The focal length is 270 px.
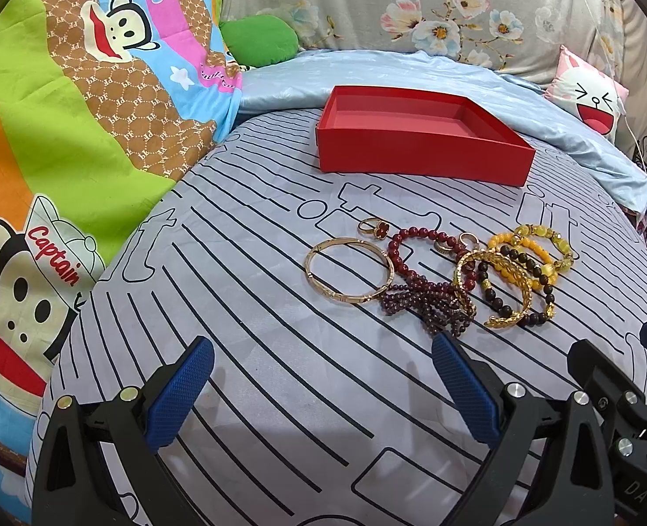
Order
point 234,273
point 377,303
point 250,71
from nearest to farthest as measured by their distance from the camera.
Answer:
point 377,303 < point 234,273 < point 250,71

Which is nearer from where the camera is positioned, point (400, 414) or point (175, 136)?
point (400, 414)

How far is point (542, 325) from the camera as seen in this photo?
0.135 metres

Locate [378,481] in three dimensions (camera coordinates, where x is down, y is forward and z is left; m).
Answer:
(0.100, 0.092, -0.025)

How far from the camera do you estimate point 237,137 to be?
1.179 ft

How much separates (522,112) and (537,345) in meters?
0.555

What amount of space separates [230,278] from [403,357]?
0.404 ft

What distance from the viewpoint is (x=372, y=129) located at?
8.83 inches

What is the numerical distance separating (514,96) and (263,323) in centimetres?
89.3

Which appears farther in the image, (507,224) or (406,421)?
(507,224)

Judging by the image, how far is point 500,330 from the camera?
5.46 inches

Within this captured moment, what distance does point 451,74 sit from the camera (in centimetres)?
66.0

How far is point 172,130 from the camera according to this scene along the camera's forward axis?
344mm

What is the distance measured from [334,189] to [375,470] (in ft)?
0.728

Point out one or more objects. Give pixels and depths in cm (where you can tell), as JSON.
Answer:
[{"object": "red box", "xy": [426, 147], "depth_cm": 22.9}, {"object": "red bead bracelet", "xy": [413, 233]}, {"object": "cartoon monkey quilt", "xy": [79, 147]}, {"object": "plain gold bangle", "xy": [347, 299]}, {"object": "red flower", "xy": [380, 231], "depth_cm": 19.6}, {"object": "dark purple bead strand", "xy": [426, 301]}]

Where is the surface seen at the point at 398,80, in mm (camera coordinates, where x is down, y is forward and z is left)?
(-406, 485, -170)

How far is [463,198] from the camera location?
0.743 feet

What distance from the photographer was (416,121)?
1.228 feet
